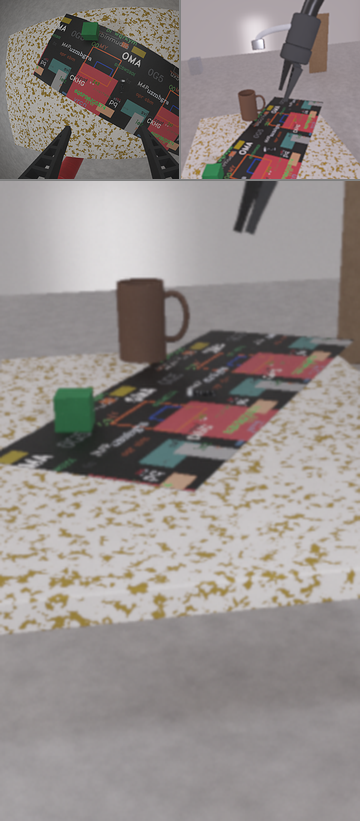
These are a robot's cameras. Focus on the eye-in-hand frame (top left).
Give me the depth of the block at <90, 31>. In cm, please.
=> The block at <90, 31> sits about 28.9 cm away.
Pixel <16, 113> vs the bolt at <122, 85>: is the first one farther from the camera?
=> yes
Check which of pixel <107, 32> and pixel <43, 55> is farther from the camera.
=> Pixel <43, 55> is further away.
